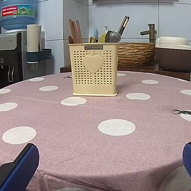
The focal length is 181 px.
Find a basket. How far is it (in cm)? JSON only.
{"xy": [93, 69], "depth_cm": 51.3}
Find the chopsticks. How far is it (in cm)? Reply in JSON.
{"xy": [75, 31], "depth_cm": 54.8}
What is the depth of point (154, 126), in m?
0.343
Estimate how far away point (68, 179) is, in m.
0.212
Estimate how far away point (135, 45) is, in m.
1.008
